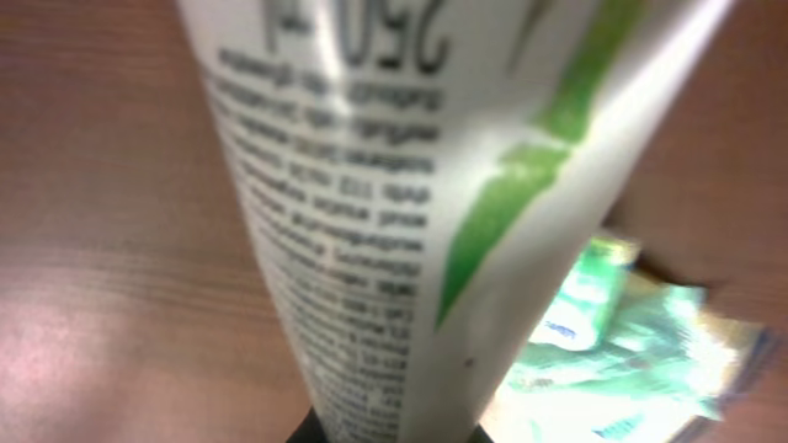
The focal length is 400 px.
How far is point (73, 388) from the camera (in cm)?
33.6
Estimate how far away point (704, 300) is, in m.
0.29
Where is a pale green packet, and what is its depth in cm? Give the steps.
Position in the image: (573, 325)
Edges: (560, 346), (625, 239)
Apparent span = √((625 - 560)² + (346 - 239)²) = 125 px
Physical span ≈ 9.1 cm
Distance from the camera = focal length · physical span / apparent span = 400 · 9.1 / 125 = 29.1 cm
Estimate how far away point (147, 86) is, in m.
0.28
